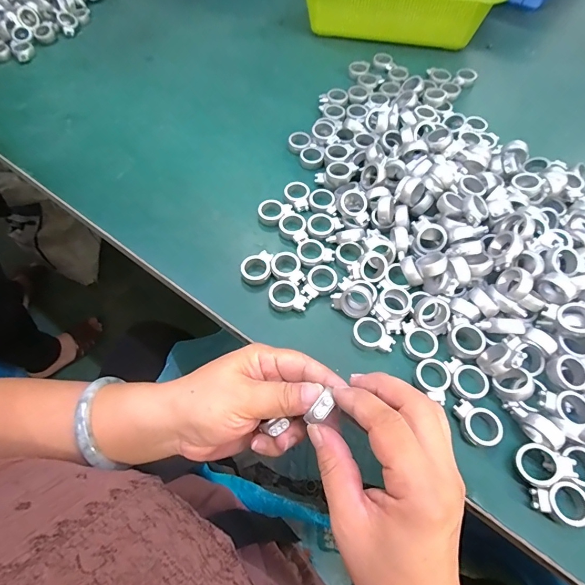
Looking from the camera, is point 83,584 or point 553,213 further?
point 553,213

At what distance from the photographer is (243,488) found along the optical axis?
34.9 centimetres

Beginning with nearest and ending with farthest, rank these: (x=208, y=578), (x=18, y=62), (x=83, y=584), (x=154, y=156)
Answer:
1. (x=83, y=584)
2. (x=208, y=578)
3. (x=154, y=156)
4. (x=18, y=62)

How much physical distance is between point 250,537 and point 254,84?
496 millimetres

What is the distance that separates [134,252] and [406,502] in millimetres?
290

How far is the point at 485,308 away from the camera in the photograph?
11.26 inches

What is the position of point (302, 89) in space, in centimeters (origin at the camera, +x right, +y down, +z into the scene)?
(1.2, -25.6, 46.0)

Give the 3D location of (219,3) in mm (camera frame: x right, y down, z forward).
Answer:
(-114, -452, 574)

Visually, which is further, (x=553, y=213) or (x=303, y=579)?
(x=553, y=213)

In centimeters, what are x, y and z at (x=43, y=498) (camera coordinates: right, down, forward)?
(-13.2, 10.9, 18.9)

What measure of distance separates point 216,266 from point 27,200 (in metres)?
0.85

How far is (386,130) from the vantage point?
389 millimetres

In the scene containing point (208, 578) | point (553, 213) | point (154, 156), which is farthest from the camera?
point (154, 156)

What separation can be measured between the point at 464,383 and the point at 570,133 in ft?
1.16

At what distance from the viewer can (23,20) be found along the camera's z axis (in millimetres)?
490

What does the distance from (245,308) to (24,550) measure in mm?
199

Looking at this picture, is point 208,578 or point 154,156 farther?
point 154,156

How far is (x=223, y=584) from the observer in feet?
0.63

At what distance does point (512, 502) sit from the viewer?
0.782ft

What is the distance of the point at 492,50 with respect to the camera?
50.2 cm

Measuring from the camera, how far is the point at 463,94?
458mm

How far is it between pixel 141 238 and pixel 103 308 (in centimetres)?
85.8

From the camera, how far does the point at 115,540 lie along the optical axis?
0.18 meters
